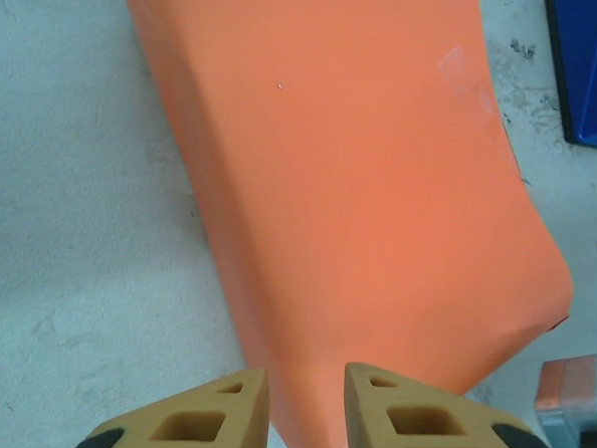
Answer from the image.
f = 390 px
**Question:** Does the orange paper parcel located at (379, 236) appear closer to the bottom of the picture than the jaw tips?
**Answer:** no

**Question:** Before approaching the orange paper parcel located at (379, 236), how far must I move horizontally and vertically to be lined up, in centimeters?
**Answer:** 3.0 cm to the right / 0.4 cm up

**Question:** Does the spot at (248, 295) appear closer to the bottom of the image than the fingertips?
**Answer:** no

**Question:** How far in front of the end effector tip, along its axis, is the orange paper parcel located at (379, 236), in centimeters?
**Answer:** 7.1 cm

